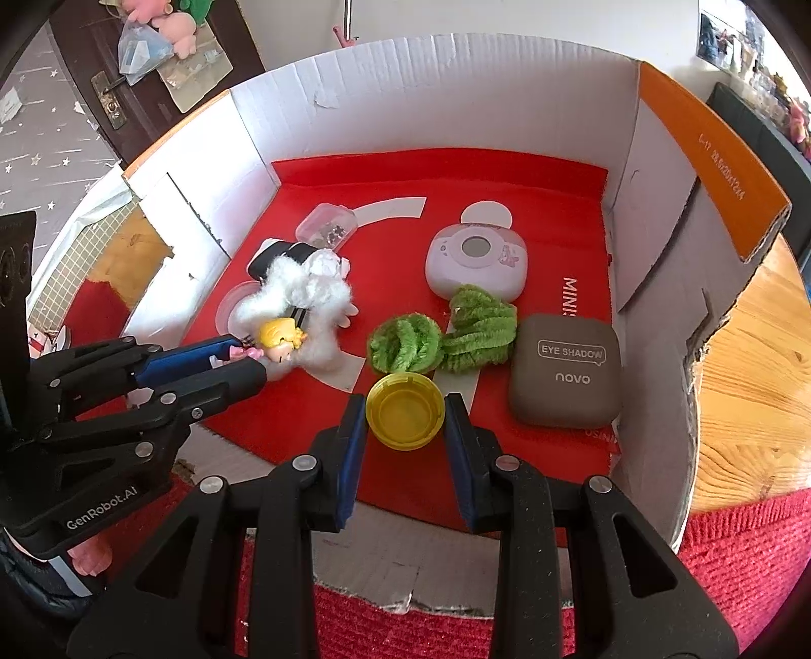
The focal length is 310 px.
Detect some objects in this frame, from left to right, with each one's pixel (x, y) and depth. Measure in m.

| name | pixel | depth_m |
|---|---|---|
| white fluffy plush toy | [308, 285] | 0.154 |
| small clear plastic box | [328, 225] | 0.185 |
| green fuzzy pipe cleaner | [411, 342] | 0.120 |
| green fuzzy pipe cleaner | [484, 333] | 0.119 |
| white toy camera | [490, 257] | 0.139 |

